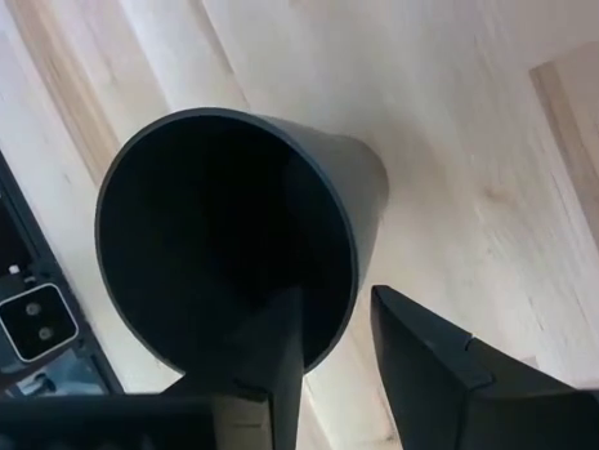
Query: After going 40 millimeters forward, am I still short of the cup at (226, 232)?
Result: yes
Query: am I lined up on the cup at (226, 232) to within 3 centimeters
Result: no
